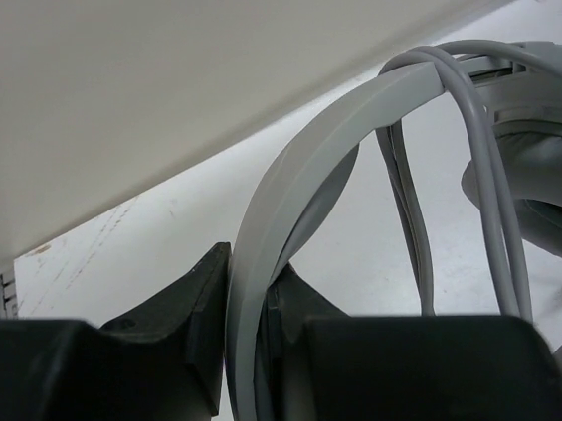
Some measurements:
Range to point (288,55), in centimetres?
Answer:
I'd say 57cm.
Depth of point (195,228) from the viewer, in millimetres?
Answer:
599mm.
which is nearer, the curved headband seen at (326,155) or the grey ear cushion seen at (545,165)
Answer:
The curved headband, it seems.
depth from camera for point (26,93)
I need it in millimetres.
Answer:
Point (26,93) sits about 442mm away.
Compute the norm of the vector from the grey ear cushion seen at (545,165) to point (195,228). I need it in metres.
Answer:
0.52m or so.
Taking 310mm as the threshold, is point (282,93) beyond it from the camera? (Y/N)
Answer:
Y.
